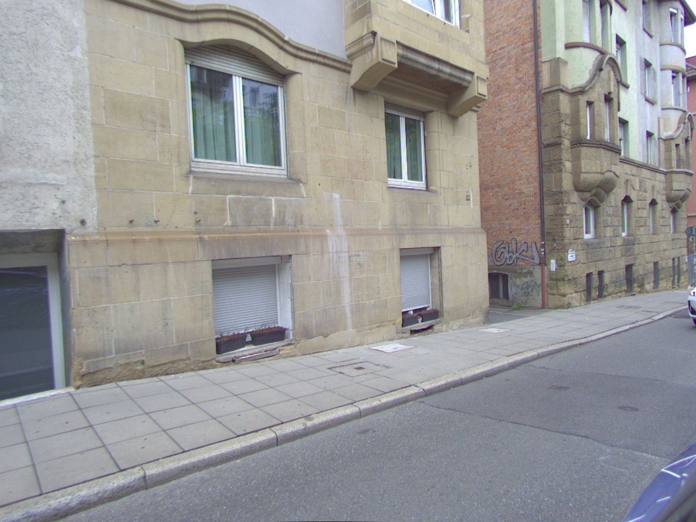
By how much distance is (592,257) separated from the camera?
51.8 feet

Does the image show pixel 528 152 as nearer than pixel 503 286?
Yes

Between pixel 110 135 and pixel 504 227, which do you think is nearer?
pixel 110 135

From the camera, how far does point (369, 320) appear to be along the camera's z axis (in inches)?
326

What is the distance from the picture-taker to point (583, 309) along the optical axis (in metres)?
14.0

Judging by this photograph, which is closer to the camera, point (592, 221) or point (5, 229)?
point (5, 229)

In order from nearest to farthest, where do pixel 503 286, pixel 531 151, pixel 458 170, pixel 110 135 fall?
pixel 110 135
pixel 458 170
pixel 531 151
pixel 503 286

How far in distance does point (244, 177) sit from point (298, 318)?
2.36 m

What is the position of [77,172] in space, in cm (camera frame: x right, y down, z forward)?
(-326, -102, 503)

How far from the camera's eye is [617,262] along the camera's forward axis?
17.6 m

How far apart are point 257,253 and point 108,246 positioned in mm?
2128

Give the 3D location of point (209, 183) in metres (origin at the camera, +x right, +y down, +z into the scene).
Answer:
(-2.02, -1.09, 6.18)

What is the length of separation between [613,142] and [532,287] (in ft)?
18.4

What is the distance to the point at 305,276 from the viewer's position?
7236 mm

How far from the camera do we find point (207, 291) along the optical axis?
6.05m

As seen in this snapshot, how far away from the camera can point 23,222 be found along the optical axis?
4671mm

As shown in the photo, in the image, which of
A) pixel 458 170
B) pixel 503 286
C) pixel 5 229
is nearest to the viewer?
pixel 5 229

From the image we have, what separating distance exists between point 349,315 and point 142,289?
366 cm

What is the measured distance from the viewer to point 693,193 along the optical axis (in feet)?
80.7

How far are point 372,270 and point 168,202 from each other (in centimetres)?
398

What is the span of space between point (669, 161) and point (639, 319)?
1545cm

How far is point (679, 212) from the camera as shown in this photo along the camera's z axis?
2518 cm

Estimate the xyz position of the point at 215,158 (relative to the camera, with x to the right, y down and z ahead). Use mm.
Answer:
(-2036, -1510, 6509)
